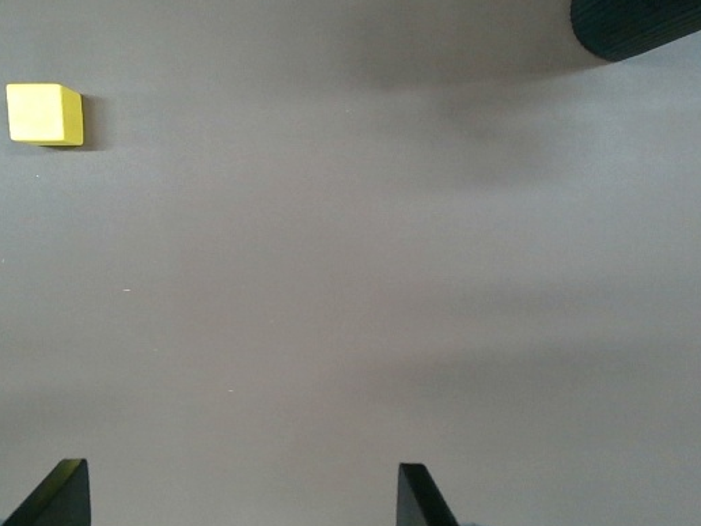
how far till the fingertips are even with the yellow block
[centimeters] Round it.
33 cm

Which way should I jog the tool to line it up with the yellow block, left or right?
left

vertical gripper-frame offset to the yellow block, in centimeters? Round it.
up by 18 cm

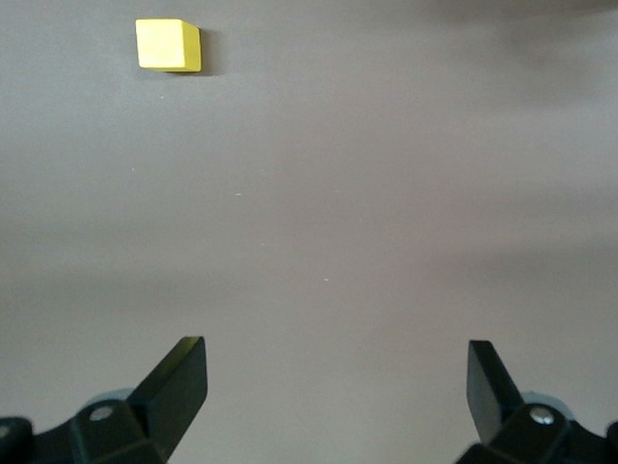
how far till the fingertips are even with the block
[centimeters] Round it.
33 cm

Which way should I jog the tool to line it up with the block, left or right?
left

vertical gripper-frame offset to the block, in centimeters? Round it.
up by 18 cm

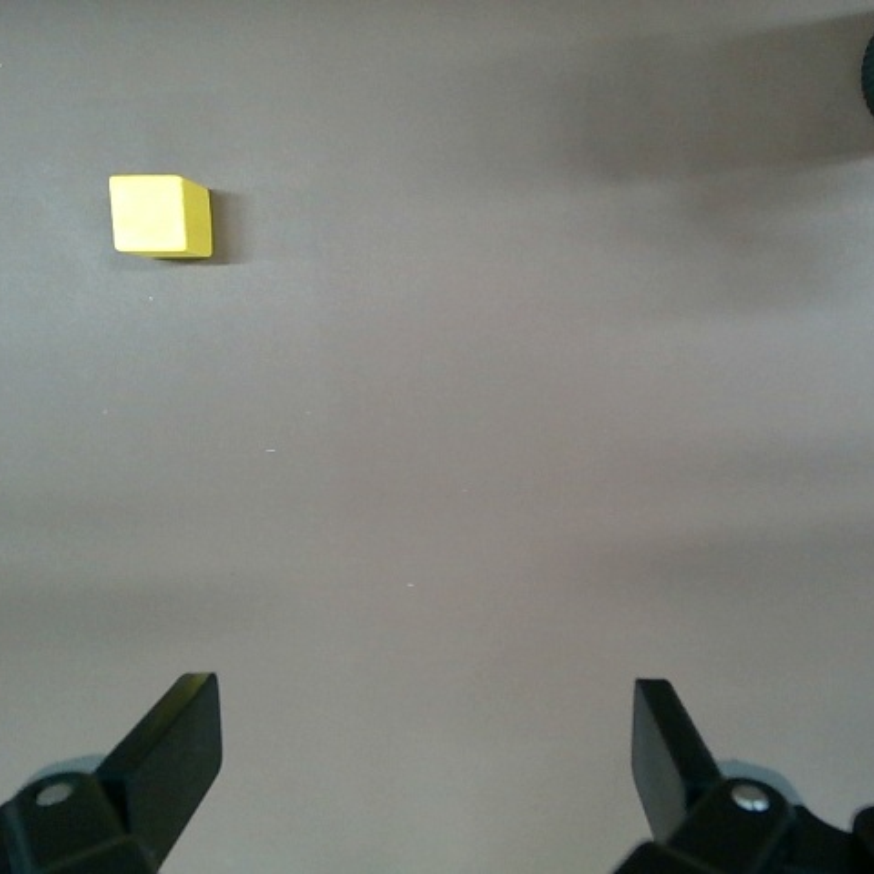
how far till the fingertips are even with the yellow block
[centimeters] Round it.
33 cm

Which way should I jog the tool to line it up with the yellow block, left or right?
left

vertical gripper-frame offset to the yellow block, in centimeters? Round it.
up by 17 cm

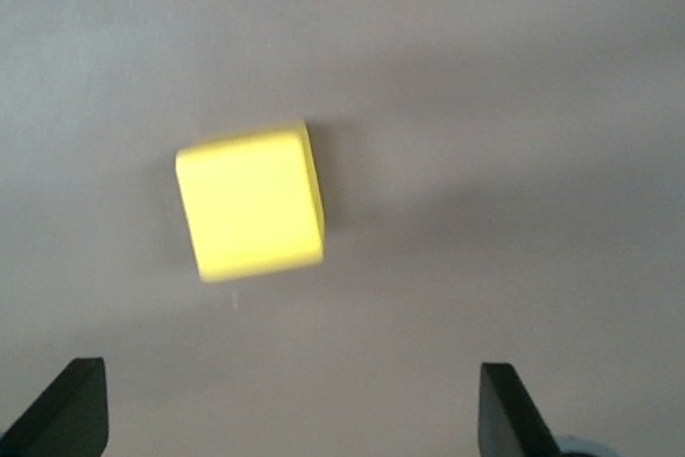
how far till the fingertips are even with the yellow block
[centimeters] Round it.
8 cm

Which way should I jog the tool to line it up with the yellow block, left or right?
left

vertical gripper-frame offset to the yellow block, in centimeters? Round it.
up by 3 cm

